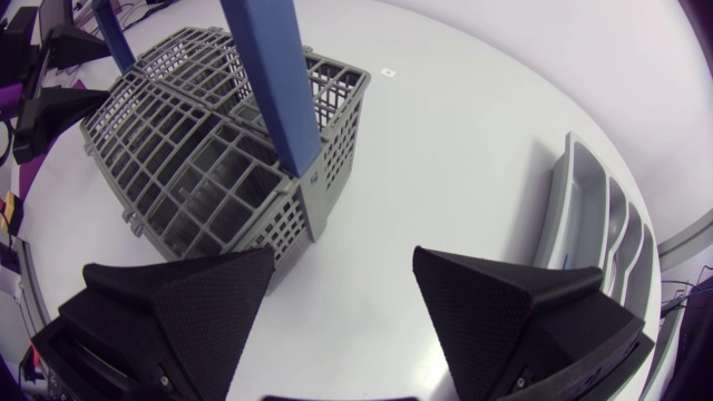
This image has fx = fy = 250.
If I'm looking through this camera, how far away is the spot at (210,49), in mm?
165 millimeters

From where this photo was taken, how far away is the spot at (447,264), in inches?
3.0 inches

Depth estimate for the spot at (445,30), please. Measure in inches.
16.3 inches

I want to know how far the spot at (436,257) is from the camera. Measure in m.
0.085 meters

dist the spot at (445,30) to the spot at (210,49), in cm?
44.9 centimeters

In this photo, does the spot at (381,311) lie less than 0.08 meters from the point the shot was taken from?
no

